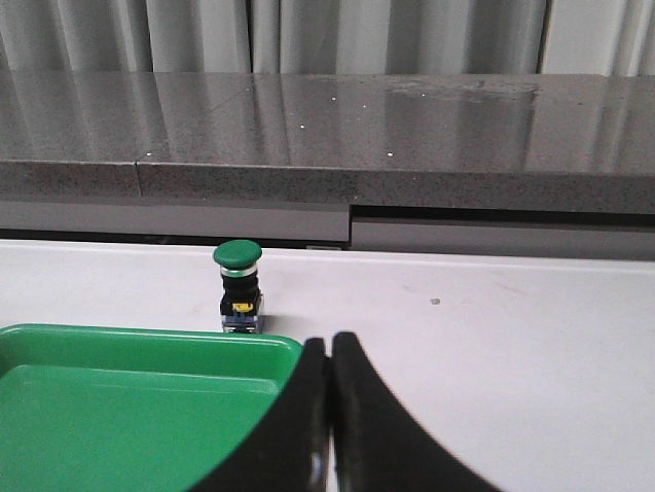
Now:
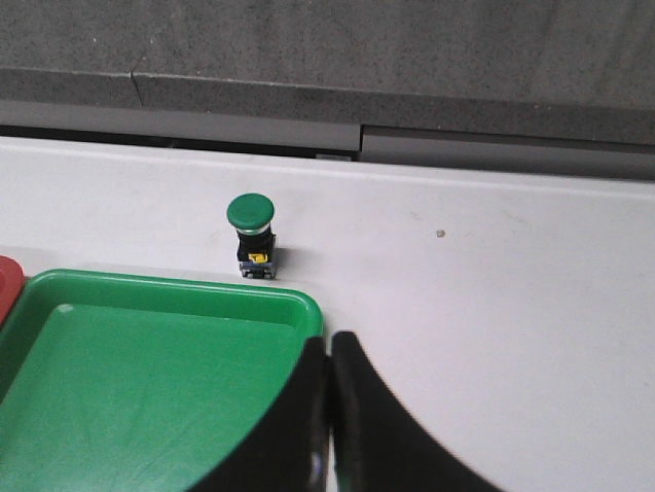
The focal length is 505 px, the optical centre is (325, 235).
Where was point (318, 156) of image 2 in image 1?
[308, 247]
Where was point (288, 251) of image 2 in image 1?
[275, 318]
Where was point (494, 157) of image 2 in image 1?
[481, 241]
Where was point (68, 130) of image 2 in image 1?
[65, 231]
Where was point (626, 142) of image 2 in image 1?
[607, 212]
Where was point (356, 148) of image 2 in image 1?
[346, 238]
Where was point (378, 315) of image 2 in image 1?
hidden
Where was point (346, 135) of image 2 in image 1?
[335, 223]
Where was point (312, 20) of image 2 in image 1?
[303, 134]
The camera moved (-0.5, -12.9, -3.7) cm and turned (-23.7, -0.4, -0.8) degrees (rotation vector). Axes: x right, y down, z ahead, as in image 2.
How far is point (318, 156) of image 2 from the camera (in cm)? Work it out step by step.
In image 1: (308, 247)
Lens distortion: small
With the camera's turn undone = (308, 247) rotated by (23.7, 0.4, 0.8) degrees = (312, 27)
Shift in y = 27 - 156 = -129 px
Pixels from centre = 27 - 235 = -208 px
Depth = (focal length * move down - pixels from centre * move ahead) / shift = (505 * (-12.9) - (-208) * (-3.7)) / (-129) = (-6514.5 - 769.6) / (-129) = -7284.1 / (-129) = 56.5 cm
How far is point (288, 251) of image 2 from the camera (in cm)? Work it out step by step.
In image 1: (275, 318)
Lens distortion: small
With the camera's turn undone = (275, 318) rotated by (23.7, 0.4, 0.8) degrees = (278, 105)
Shift in y = 105 - 251 = -146 px
Pixels from centre = 105 - 235 = -130 px
Depth = (focal length * move down - pixels from centre * move ahead) / shift = (505 * (-12.9) - (-130) * (-3.7)) / (-146) = (-6514.5 - 481) / (-146) = -6995.5 / (-146) = 47.9 cm
